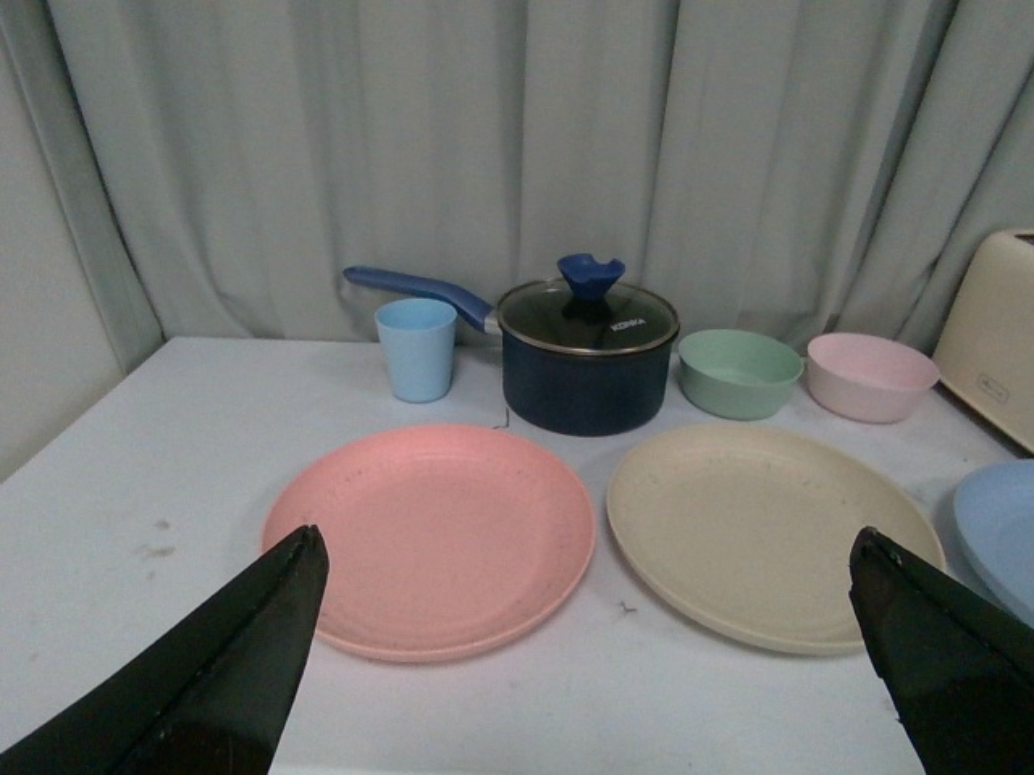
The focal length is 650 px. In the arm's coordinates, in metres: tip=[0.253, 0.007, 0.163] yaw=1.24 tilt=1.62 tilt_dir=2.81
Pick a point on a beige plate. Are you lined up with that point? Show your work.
Beige plate: pixel (737, 520)
Going straight down, the gripper lands: below the picture
Error right in the picture ≈ 0.166 m
Error up in the picture ≈ 0.302 m
Picture right, in the arm's axes = (cos(yaw), sin(yaw)) = (cos(1.24), sin(1.24)) = (0.325, 0.946)
Picture up, in the arm's axes = (-sin(yaw), cos(yaw)) = (-0.946, 0.325)
Move = error right × picture right + error up × picture up = 0.166 × (0.325, 0.946) + 0.302 × (-0.946, 0.325) = (-0.232, 0.255) m
Goal = tip + move = (0.253, 0.007) + (-0.232, 0.255) = (0.021, 0.262) m
Length of the move = √((-0.232)² + 0.255²) = 0.345 m
Lined up (within 0.02 m)? 0.345 ≥ 0.02, so no
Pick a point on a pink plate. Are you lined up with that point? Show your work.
Pink plate: pixel (458, 528)
Going straight down, the gripper lands: below the picture
Error right in the picture ≈ -0.041 m
Error up in the picture ≈ 0.292 m
Picture right, in the arm's axes = (cos(yaw), sin(yaw)) = (cos(1.24), sin(1.24)) = (0.325, 0.946)
Picture up, in the arm's axes = (-sin(yaw), cos(yaw)) = (-0.946, 0.325)
Move = error right × picture right + error up × picture up = -0.041 × (0.325, 0.946) + 0.292 × (-0.946, 0.325) = (-0.290, 0.056) m
Goal = tip + move = (0.253, 0.007) + (-0.290, 0.056) = (-0.037, 0.063) m
Length of the move = √((-0.290)² + 0.056²) = 0.295 m
Lined up (within 0.02 m)? 0.295 ≥ 0.02, so no
